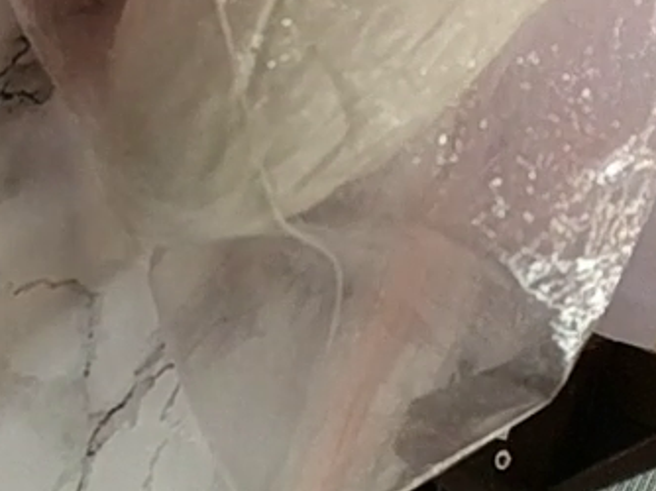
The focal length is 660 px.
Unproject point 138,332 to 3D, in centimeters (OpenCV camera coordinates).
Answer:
(-4.3, 2.0, 14.6)

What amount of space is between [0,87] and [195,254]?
0.068 meters

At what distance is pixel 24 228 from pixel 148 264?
38 mm

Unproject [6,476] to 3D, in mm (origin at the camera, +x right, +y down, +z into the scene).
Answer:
(-60, 45, 111)

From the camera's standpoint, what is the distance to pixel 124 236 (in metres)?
0.138

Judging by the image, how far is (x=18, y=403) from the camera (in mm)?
114

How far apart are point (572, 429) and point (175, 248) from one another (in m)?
0.126

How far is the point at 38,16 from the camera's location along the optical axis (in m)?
0.108

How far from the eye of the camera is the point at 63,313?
0.123m

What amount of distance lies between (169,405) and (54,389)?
1.68 inches

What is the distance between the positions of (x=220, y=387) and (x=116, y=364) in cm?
4.6

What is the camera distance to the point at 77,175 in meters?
0.123

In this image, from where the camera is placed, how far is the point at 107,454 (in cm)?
13.9

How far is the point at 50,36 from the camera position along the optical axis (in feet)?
0.364

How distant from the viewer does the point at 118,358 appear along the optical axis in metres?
0.140

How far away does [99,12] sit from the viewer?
0.122 metres

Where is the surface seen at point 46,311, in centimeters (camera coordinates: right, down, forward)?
(-5.4, 1.3, 11.9)

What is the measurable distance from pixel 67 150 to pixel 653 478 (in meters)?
0.135
